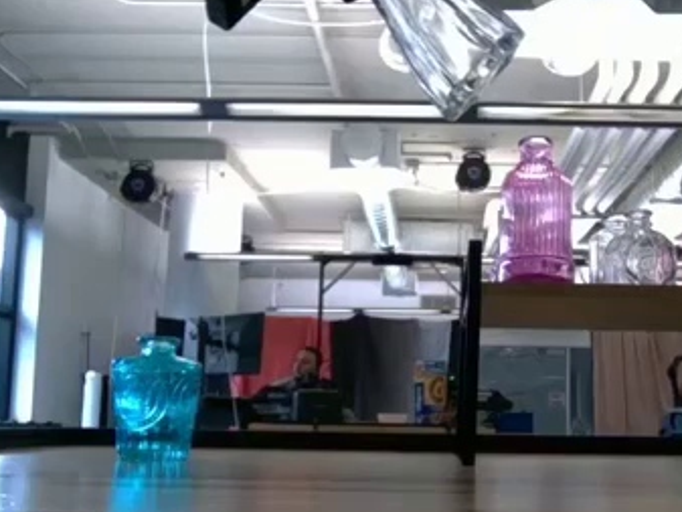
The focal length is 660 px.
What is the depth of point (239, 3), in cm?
46.7
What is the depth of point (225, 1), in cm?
43.7
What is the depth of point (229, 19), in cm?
45.4
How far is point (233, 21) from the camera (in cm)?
46.3
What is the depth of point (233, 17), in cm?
46.5
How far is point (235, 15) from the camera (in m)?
0.47
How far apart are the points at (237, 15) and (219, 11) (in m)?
0.02
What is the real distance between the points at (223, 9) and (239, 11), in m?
0.03
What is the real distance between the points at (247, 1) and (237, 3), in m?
0.007
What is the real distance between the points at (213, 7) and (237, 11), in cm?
2.4
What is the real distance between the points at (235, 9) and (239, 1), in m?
0.006
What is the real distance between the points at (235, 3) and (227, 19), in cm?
2.4
